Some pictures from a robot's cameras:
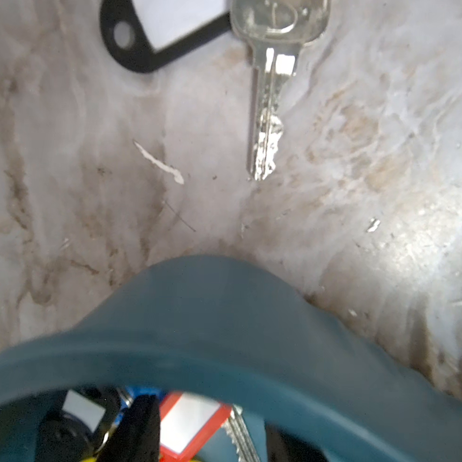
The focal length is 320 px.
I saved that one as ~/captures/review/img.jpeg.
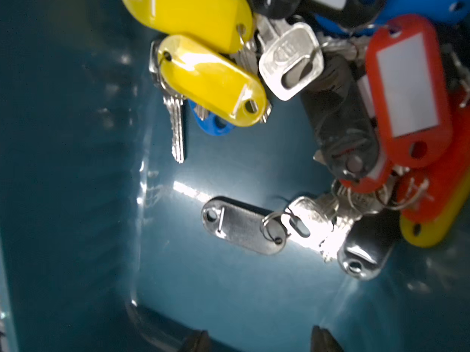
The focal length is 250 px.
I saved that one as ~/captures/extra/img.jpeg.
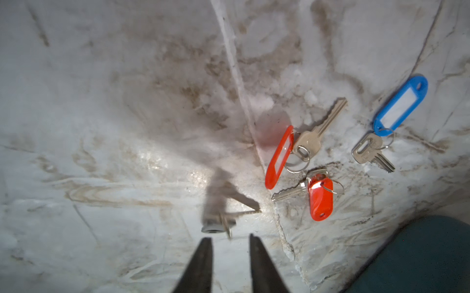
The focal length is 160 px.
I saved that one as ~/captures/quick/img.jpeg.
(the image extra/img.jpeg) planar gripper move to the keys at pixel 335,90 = Right by 2.8 centimetres and up by 7.9 centimetres.
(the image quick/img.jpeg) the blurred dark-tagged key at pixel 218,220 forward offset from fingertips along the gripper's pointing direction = 4.4 centimetres.
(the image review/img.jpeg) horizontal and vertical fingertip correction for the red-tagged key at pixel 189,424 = Left by 0.9 centimetres and down by 2.2 centimetres.
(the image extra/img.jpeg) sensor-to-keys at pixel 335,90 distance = 9.7 centimetres.
